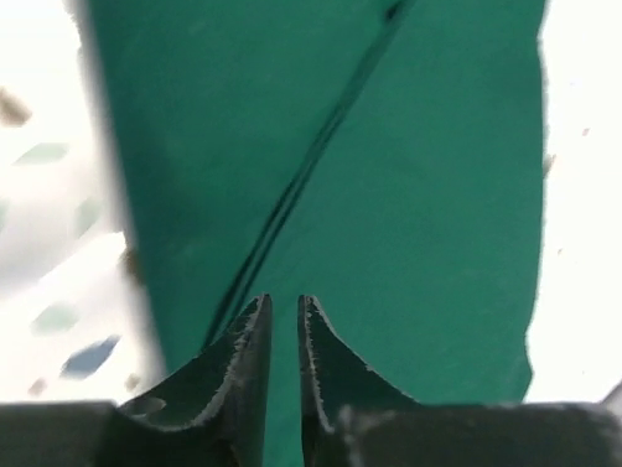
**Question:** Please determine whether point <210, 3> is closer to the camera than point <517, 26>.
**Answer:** Yes

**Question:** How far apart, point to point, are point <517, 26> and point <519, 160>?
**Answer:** 8.2 cm

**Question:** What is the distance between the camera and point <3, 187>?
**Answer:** 14.6 cm

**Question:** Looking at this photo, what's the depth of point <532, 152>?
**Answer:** 31.7 cm

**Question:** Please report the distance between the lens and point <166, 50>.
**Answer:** 15.4 cm

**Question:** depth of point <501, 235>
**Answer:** 30.8 cm

